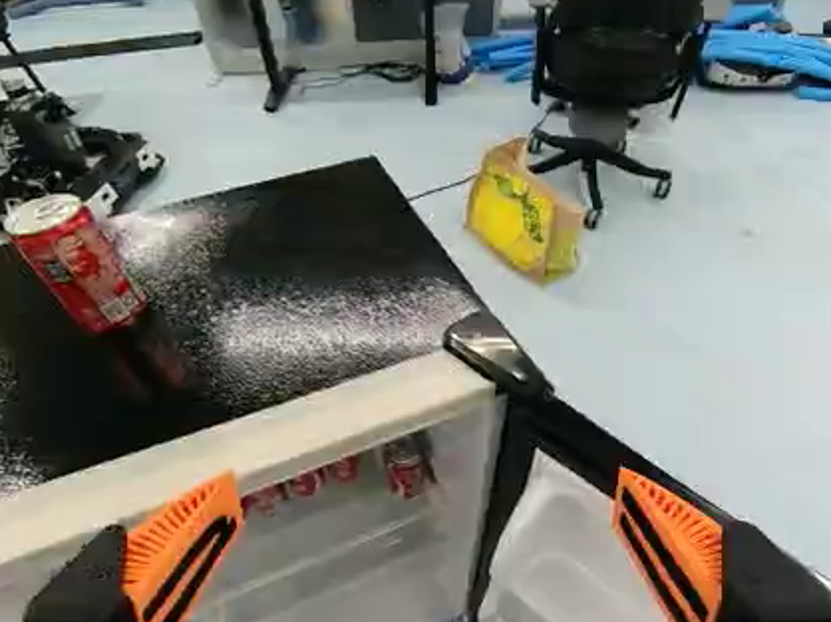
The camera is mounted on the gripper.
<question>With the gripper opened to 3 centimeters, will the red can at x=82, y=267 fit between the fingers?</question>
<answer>No</answer>
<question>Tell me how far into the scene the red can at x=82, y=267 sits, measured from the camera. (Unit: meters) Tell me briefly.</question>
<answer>In camera coordinates, the red can at x=82, y=267 has a depth of 0.368 meters.</answer>
